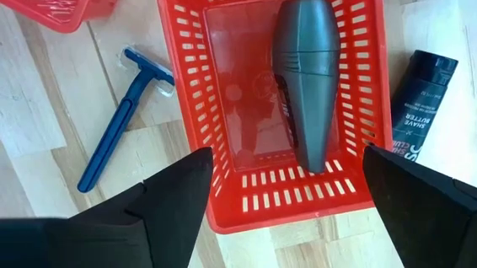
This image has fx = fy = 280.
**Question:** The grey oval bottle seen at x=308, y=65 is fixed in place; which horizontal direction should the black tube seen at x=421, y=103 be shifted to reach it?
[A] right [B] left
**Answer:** B

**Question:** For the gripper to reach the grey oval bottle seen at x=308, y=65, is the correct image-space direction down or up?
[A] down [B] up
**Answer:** B

